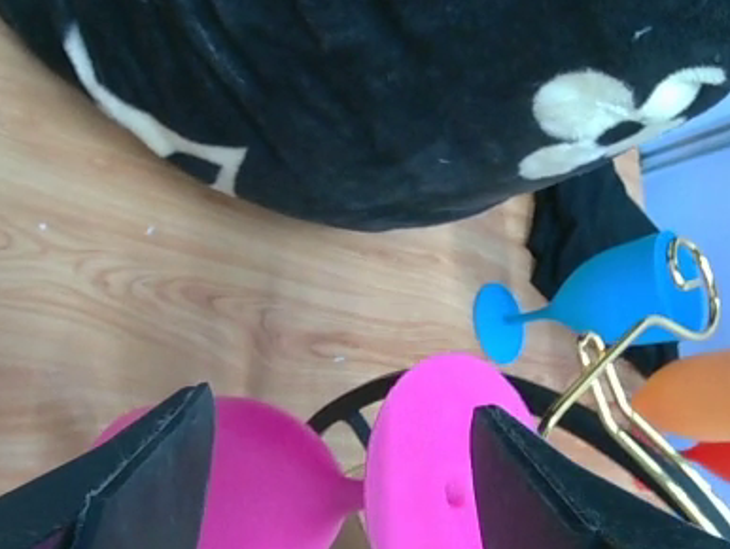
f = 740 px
**Question:** Could you estimate how far the spot at pixel (x=27, y=451) is from the camera? I need it in inches.
**Answer:** 14.3

**Question:** Estimate how far from the lens the spot at pixel (x=314, y=445) is. I need it in inches.
**Answer:** 9.9

**Question:** what's the real distance the spot at pixel (x=16, y=324) to the spot at pixel (x=201, y=351)
I need it in inches.
**Answer:** 4.4

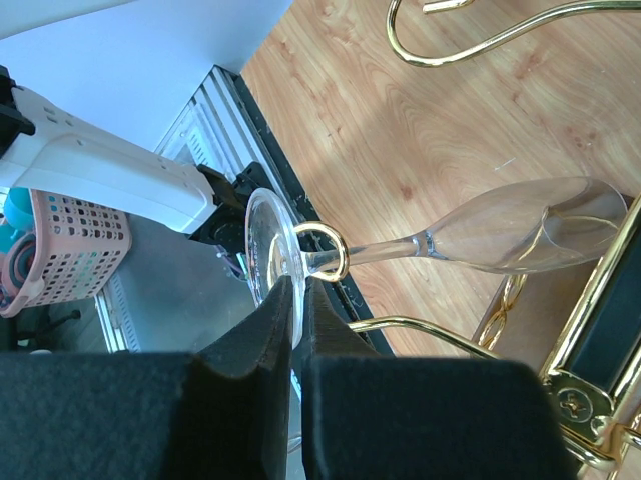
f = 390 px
**Question:** Could you estimate how far the spot at pixel (x=204, y=77) is from the camera? I need it in inches.
**Answer:** 26.8

**Question:** Estimate how far from the lens the spot at pixel (x=25, y=129) is. I need it in inches.
**Answer:** 10.2

**Question:** what's the real distance the spot at pixel (x=263, y=131) to the spot at pixel (x=612, y=112)
I need it in inches.
**Answer:** 17.4

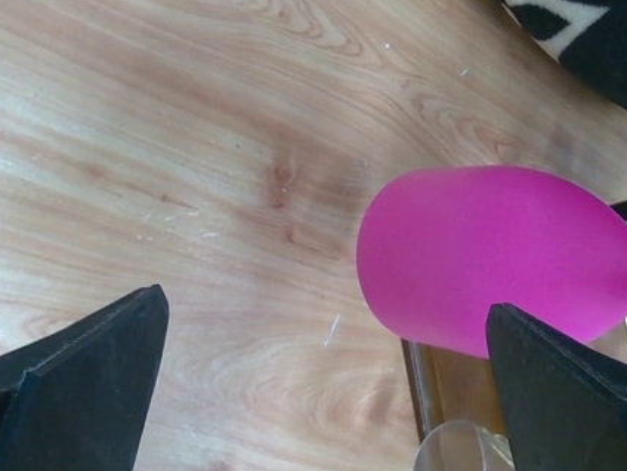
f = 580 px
**Question:** Could you estimate how far the spot at pixel (x=503, y=116) is from the camera? I need it in inches.
**Answer:** 16.5

**Question:** Estimate how far from the lens the spot at pixel (x=154, y=399) is. I need it in inches.
**Answer:** 12.3

**Question:** what's the real distance the spot at pixel (x=154, y=399) to the spot at pixel (x=259, y=151)
I need it in inches.
**Answer:** 5.9

